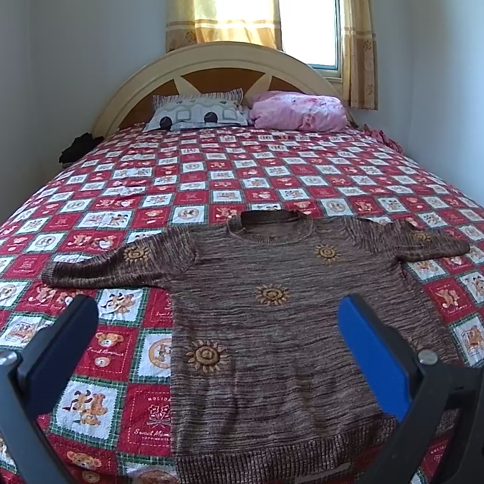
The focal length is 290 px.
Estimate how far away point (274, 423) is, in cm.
23.3
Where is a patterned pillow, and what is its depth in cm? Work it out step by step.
Pixel: (189, 113)
Opposite edges: (153, 115), (246, 110)
Size in pixels = √((246 - 153)² + (115 - 110)²) = 93 px
Real size ≈ 53.1 cm
Distance = focal length · real size / size in pixels = 290 · 53.1 / 93 = 165.6 cm
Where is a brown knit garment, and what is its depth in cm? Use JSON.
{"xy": [272, 399], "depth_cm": 25.9}
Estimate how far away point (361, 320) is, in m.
0.089
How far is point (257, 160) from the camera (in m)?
0.997
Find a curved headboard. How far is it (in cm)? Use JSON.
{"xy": [212, 66], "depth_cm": 162.5}
